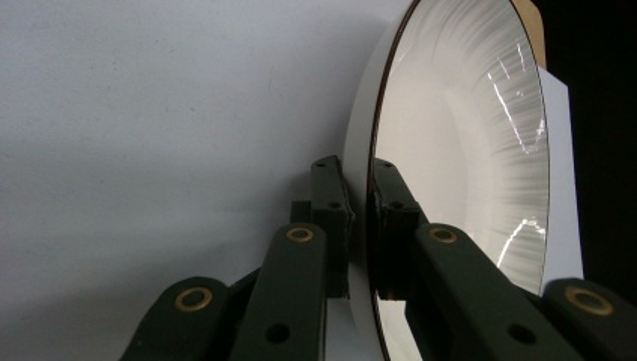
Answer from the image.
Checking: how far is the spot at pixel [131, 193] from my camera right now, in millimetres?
Around 87 millimetres.
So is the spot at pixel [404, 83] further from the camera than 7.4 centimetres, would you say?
Yep.
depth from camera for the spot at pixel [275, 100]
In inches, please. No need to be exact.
Around 5 inches.
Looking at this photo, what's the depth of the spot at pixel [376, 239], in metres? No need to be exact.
Around 0.08 metres.
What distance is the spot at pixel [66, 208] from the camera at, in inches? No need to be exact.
Around 3 inches.
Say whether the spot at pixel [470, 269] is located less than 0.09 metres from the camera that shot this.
Yep.
